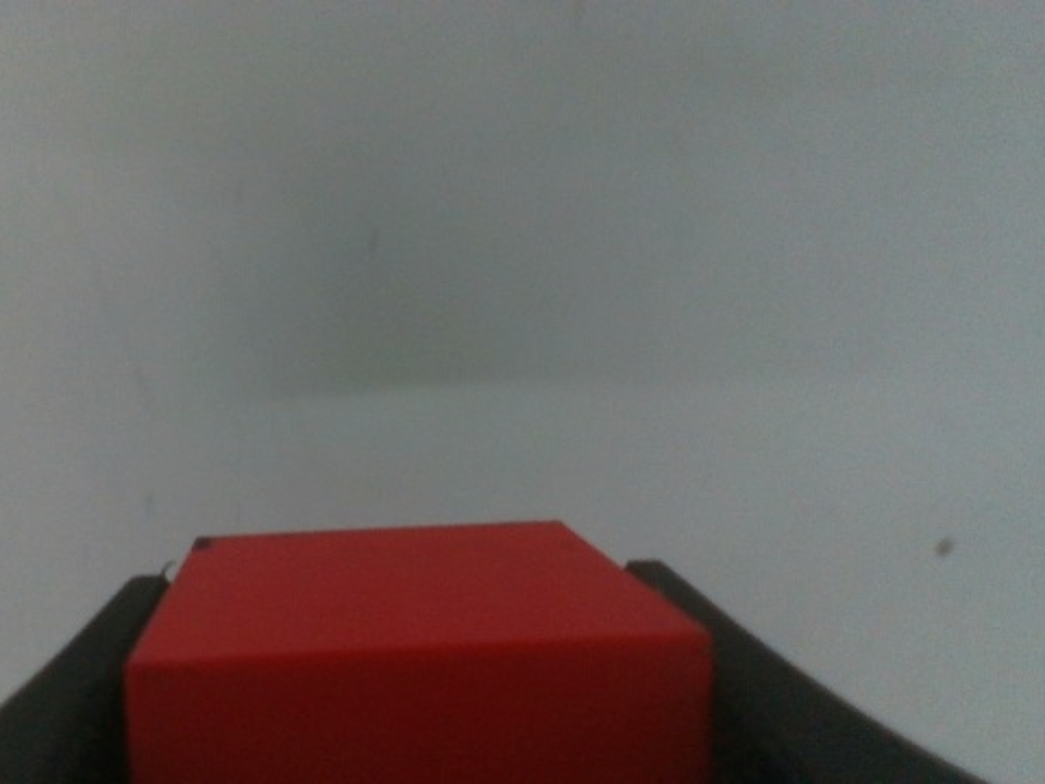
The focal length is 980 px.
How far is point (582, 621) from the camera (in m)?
0.096
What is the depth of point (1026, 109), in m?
0.225
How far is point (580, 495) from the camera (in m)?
0.212
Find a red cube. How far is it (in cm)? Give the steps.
Pixel: (445, 654)
Opposite edges: (133, 653), (708, 653)
Size in pixels = 708 − 133 = 575 px
Actual size ≈ 5.4 cm
Depth = focal length × actual size / size in pixels = 980 × 5.4 / 575 = 9.2 cm
